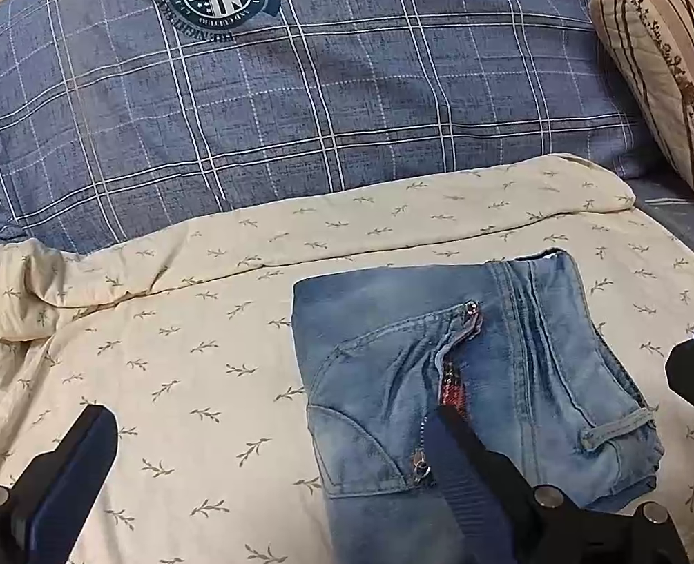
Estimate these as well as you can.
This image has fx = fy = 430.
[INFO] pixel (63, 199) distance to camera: 46.0 cm
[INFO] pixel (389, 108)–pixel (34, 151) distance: 47.1 cm
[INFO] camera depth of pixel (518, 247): 39.4 cm
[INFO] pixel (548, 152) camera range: 53.0 cm
